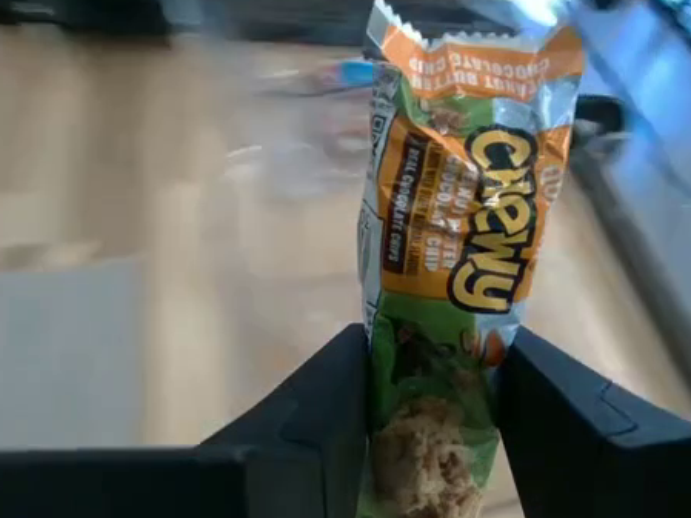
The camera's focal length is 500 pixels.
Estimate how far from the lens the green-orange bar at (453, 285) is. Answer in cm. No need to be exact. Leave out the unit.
8

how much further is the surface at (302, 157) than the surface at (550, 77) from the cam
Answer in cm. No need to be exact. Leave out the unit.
30

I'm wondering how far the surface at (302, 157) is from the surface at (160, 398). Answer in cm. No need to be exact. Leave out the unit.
20

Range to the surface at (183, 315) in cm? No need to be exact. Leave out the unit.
30

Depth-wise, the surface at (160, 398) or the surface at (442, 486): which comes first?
surface at (442, 486)

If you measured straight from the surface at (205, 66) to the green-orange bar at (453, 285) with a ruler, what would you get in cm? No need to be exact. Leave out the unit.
41

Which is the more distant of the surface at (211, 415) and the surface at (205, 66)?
surface at (205, 66)

